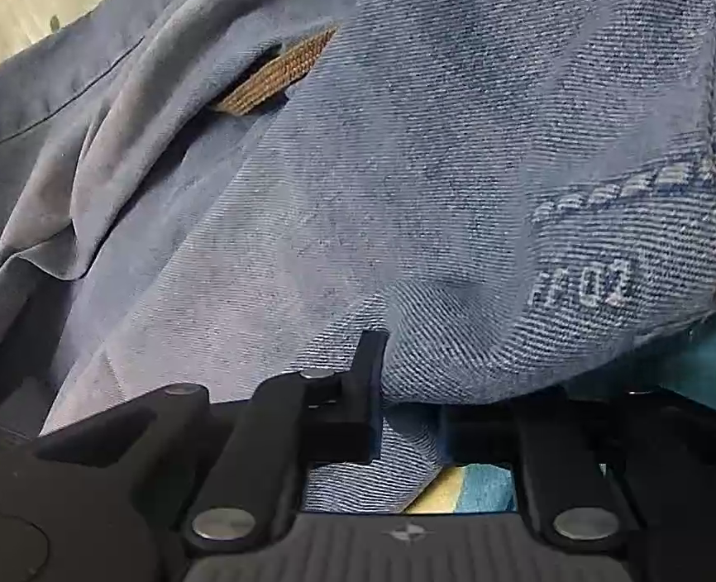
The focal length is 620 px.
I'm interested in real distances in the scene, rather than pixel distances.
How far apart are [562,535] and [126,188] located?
0.944 feet

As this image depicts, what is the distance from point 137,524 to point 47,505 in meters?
0.011

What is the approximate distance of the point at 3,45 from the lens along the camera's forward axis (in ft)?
1.879

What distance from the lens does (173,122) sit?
0.271 m

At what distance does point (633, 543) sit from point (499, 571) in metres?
0.015

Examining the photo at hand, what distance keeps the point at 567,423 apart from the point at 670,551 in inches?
1.28

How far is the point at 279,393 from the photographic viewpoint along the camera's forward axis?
0.095 m

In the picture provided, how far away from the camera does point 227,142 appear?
26.2 centimetres

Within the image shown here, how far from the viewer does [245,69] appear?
24.0 centimetres

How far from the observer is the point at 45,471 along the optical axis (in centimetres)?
6.6

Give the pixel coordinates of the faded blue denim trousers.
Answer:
[575,120]

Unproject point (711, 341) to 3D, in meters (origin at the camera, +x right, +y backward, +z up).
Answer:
(0.074, -0.115, -0.013)

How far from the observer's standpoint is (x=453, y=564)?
5.5 centimetres

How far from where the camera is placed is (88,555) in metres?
0.054

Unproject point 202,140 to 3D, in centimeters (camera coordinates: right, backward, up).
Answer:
(-7.2, -27.2, 6.8)
